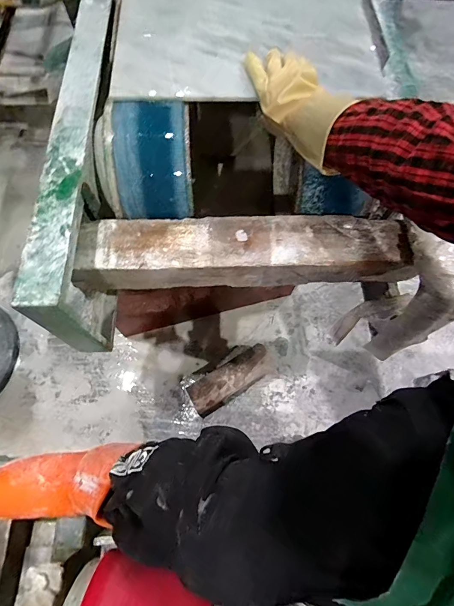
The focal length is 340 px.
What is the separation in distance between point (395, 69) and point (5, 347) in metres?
1.283

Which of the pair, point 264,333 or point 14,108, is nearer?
point 264,333

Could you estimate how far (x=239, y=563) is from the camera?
24.5cm

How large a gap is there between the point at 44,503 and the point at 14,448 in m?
0.614

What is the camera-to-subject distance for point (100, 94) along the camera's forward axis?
0.576 metres

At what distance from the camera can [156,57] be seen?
22.73 inches

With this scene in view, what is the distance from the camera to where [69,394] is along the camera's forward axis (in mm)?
1066

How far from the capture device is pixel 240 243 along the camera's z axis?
57.0 cm

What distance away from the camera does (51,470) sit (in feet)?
1.743

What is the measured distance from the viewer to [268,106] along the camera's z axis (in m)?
0.521

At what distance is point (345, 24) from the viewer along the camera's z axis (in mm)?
615

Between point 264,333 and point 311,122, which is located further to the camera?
point 264,333

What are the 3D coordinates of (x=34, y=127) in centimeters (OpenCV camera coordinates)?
(-78.3, -71.2, 138.5)

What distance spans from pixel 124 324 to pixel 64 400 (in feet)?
1.031

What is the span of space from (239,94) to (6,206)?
115.3 centimetres

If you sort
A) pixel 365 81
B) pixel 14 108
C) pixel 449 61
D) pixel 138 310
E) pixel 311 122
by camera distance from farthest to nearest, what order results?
1. pixel 449 61
2. pixel 14 108
3. pixel 138 310
4. pixel 365 81
5. pixel 311 122

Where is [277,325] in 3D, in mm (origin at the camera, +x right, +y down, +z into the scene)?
(174, 76, 1177)

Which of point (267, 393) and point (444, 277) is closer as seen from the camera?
point (444, 277)

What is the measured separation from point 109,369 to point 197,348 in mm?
289

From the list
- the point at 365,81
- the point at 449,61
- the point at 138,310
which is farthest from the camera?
the point at 449,61

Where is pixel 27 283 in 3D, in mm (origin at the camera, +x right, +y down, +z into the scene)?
(-268, -26, 457)

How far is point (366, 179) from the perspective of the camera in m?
0.371

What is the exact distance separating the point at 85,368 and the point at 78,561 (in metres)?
0.679
